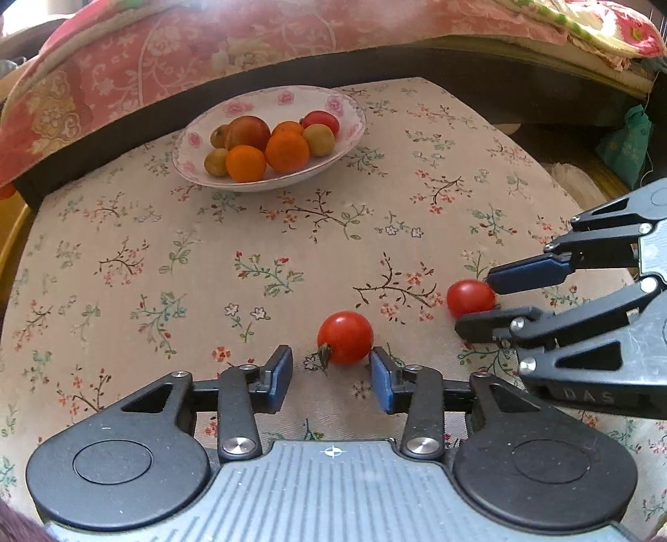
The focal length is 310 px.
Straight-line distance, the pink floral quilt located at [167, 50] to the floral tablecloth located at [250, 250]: 28.4 cm.
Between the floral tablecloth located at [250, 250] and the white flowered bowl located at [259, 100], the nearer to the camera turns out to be the floral tablecloth.
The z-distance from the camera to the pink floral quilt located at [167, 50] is 25.0 cm.
